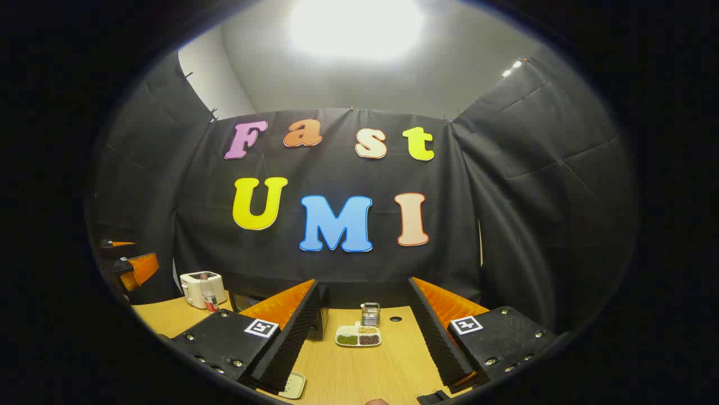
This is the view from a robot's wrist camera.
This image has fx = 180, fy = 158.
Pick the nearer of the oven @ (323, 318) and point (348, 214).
the oven @ (323, 318)

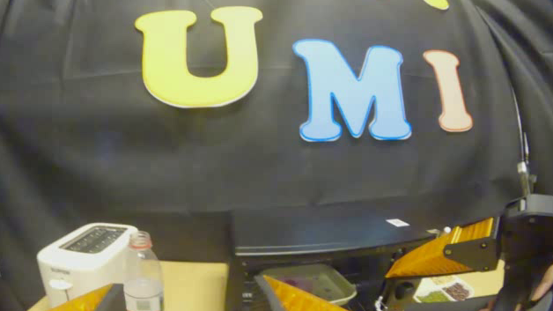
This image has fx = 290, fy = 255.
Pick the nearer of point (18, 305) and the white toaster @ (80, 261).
the white toaster @ (80, 261)

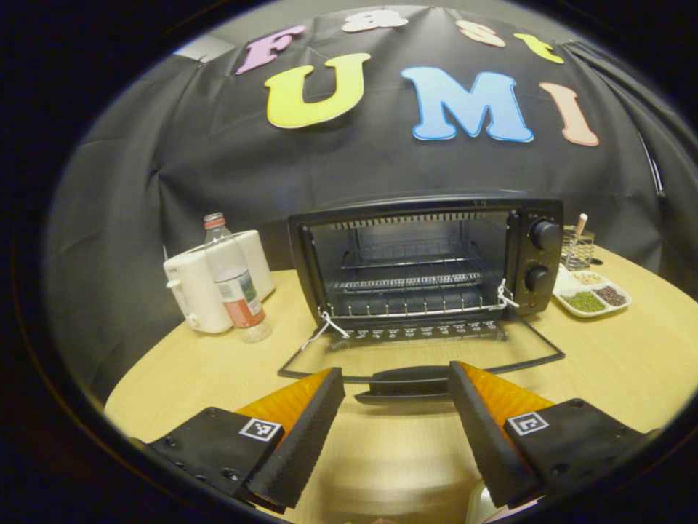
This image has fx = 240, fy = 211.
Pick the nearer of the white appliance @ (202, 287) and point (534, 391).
point (534, 391)

